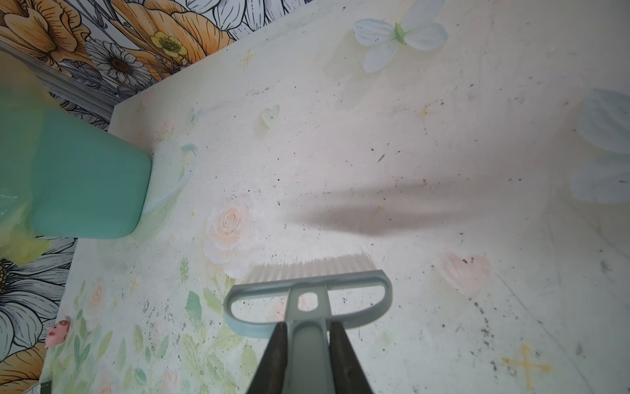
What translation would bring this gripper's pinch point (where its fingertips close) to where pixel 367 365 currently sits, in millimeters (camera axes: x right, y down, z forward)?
(55, 83, 107)

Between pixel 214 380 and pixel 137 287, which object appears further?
pixel 137 287

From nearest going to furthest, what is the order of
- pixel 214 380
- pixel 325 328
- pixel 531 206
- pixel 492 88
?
pixel 325 328 → pixel 531 206 → pixel 492 88 → pixel 214 380

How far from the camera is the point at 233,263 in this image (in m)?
0.302

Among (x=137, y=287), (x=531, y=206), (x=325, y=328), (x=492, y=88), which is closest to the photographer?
(x=325, y=328)

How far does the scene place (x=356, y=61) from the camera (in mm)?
276

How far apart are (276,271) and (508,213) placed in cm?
22.6

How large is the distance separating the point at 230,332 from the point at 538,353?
294 millimetres

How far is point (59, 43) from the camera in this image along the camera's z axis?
472 mm

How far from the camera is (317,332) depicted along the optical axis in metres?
0.085

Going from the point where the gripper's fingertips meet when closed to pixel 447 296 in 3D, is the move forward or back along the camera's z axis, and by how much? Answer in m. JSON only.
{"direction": "forward", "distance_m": 0.090}

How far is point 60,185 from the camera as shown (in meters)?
0.334

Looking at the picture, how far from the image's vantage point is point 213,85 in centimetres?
41.7

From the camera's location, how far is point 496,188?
18.4cm

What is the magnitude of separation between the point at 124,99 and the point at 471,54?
32.36 inches

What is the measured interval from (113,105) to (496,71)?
2.899 feet

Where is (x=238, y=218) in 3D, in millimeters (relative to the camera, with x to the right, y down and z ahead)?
(-101, 14, 315)

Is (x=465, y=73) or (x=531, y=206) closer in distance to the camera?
(x=531, y=206)

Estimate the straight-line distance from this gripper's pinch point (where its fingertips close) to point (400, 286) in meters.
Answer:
0.138

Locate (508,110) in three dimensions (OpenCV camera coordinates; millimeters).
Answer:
(173, -80, 191)

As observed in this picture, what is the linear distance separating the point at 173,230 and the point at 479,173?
429 mm

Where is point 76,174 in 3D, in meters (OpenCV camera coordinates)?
(-0.368, -0.052, 0.350)

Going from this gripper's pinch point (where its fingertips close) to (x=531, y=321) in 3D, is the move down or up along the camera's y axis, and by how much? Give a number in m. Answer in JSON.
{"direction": "down", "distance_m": 0.025}

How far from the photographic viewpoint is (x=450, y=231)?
7.59 inches

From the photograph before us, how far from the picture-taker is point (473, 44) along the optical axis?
0.216 m

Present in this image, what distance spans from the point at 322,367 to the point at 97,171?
48.6 centimetres

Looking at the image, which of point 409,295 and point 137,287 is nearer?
point 409,295
